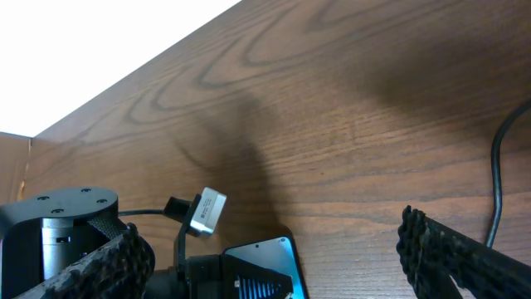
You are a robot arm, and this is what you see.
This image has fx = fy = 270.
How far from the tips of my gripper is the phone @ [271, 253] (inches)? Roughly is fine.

8 in

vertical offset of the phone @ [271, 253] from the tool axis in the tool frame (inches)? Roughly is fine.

down 6 in

